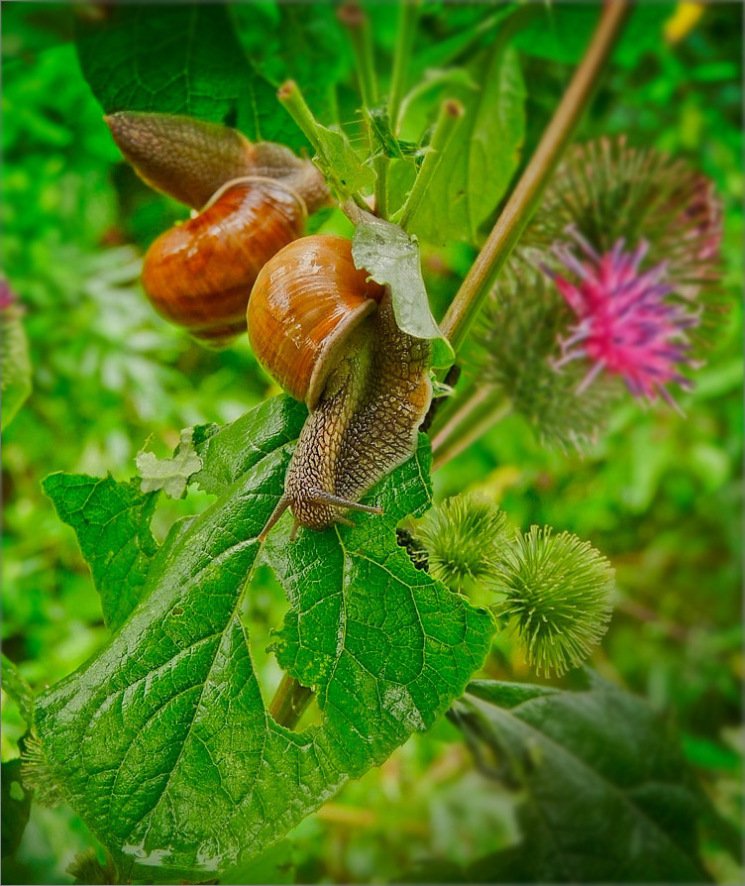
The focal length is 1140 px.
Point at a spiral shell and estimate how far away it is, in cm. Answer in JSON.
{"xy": [307, 311], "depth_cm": 24.5}
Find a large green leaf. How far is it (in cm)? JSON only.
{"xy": [202, 688], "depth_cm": 25.3}
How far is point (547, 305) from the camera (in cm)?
34.2
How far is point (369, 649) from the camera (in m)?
0.252
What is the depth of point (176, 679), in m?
0.253
